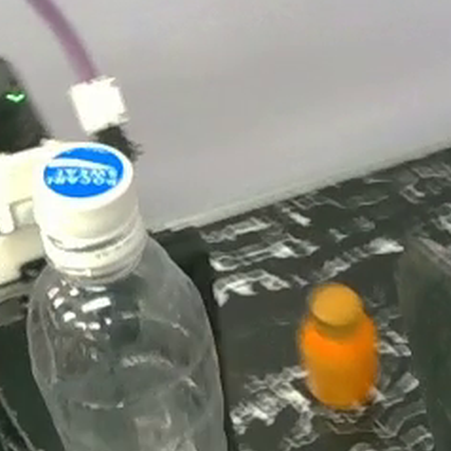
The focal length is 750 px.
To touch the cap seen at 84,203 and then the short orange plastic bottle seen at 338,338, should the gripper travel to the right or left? right
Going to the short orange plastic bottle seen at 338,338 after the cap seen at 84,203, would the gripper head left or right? right
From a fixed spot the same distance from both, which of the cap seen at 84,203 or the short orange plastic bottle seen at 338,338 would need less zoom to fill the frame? the short orange plastic bottle
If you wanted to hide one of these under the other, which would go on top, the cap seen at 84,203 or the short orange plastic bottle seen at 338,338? the short orange plastic bottle
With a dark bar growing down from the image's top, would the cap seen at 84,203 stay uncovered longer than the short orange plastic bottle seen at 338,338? no
